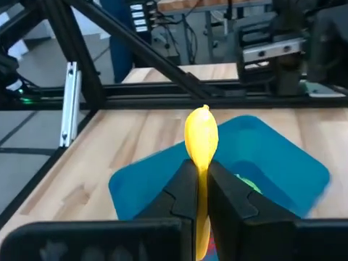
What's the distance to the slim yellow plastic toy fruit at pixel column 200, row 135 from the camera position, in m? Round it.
0.10 metres

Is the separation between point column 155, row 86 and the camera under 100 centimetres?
yep

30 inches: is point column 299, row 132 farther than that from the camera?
nope

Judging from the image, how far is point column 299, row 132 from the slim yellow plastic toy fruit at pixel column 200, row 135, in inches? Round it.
11 inches

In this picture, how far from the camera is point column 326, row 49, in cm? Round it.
17 centimetres

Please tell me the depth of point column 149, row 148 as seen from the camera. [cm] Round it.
37 centimetres

